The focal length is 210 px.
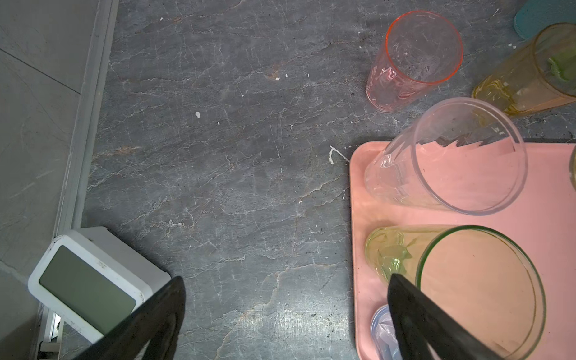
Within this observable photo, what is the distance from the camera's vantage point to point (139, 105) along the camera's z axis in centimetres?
31.0

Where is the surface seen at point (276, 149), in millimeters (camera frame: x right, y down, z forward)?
(-17, -43, 300)

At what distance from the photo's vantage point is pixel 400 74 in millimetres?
221

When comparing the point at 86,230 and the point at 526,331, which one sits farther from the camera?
the point at 86,230

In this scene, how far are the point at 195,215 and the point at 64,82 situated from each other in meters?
0.312

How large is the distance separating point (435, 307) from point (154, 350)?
10.5 centimetres

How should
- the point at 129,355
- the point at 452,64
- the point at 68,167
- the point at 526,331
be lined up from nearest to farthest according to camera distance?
the point at 129,355, the point at 526,331, the point at 452,64, the point at 68,167

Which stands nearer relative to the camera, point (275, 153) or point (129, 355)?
point (129, 355)

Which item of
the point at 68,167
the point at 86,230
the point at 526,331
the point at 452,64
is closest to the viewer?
the point at 526,331

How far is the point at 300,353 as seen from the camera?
269mm

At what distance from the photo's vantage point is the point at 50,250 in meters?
0.240

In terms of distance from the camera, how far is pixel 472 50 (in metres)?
0.321

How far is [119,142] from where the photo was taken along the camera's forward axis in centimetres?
30.4

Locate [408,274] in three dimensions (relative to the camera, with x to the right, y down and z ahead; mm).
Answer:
(89, 65, 157)

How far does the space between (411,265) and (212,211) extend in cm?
23.7

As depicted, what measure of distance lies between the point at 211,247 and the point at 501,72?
432 mm

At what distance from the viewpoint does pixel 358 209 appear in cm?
28.6

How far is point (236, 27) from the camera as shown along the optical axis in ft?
1.065

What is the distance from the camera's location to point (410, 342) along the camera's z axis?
82 millimetres

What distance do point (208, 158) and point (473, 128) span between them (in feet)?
0.983

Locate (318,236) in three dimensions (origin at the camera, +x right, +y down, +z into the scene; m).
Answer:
(0.042, 0.070, 0.285)

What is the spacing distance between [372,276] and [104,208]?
374mm

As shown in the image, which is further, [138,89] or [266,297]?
[138,89]
